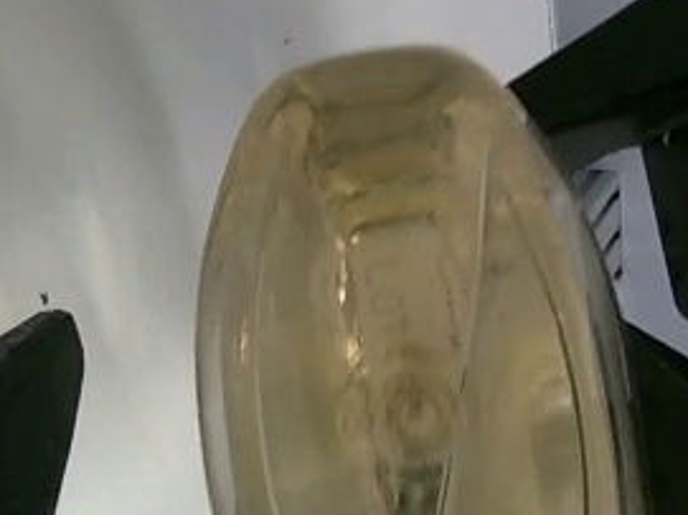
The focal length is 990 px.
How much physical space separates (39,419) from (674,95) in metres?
0.112

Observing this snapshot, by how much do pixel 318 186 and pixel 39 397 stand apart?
0.049 metres

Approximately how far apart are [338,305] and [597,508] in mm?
38

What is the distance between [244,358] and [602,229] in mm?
577

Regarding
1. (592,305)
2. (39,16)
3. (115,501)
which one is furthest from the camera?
(115,501)

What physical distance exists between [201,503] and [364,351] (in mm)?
219

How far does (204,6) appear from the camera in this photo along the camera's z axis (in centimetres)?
29.3

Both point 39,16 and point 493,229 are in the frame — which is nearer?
point 493,229

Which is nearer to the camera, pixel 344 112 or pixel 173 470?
pixel 344 112

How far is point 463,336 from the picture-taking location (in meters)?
0.115

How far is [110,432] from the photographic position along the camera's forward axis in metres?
0.280

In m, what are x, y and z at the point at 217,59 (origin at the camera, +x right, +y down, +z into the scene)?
(-0.039, -0.061, 0.302)

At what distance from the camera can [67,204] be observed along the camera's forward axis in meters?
0.257

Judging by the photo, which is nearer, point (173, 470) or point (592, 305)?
point (592, 305)

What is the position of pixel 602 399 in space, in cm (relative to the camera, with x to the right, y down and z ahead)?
(3.0, 1.6, 11.4)

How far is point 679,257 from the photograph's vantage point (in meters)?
0.207

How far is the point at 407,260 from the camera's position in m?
0.117

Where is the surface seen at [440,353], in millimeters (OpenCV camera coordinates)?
(11, 11, 115)

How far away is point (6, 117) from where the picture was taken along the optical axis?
0.237 metres

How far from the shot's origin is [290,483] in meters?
0.115

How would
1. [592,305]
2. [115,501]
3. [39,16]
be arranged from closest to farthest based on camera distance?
[592,305] < [39,16] < [115,501]

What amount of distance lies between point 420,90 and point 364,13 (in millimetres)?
261

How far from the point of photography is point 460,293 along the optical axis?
0.379ft
